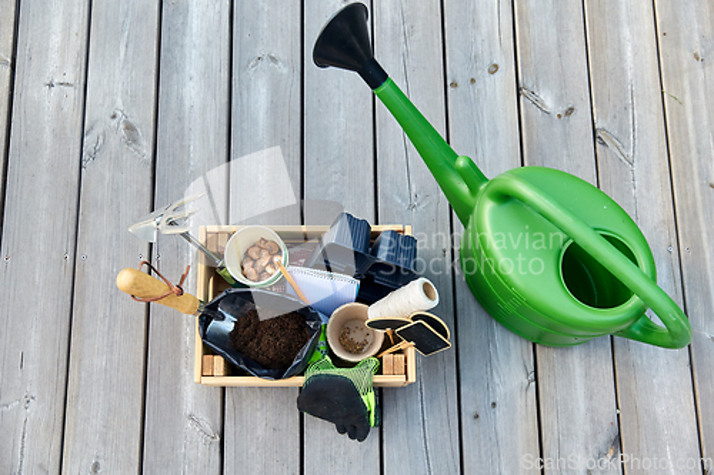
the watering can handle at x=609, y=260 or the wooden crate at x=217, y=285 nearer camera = watering can handle
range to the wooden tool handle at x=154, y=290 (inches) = 38
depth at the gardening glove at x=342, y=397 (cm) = 109
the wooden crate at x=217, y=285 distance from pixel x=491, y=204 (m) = 0.50
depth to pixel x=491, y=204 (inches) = 43
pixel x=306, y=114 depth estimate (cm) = 148
